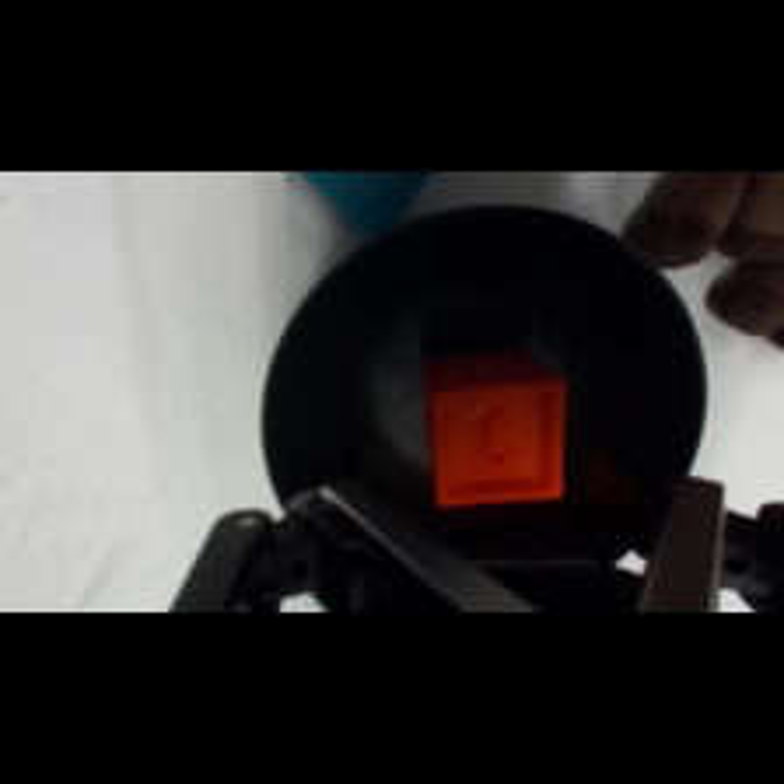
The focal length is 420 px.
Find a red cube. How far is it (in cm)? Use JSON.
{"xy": [498, 432], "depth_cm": 18.0}
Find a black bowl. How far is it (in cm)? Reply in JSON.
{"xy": [334, 351], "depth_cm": 19.6}
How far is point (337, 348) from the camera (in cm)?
19.7
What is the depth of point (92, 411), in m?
0.22
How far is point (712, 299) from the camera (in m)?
0.21
